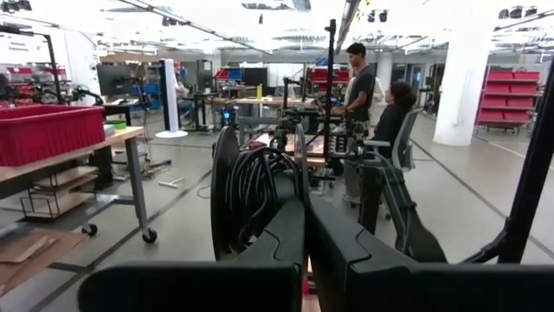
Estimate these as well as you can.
Measured from the camera, point (434,83) is 5.53 metres away.
Of point (466,285) and the spool near (252,187), the one sitting further away is the spool near (252,187).
The Euclidean distance from point (466,285) to the spool near (252,187) measures 0.09 metres.
The camera sees point (473,212) at a depth of 3.00 metres.
Looking through the camera, point (518,237) is about 0.69 metres away.
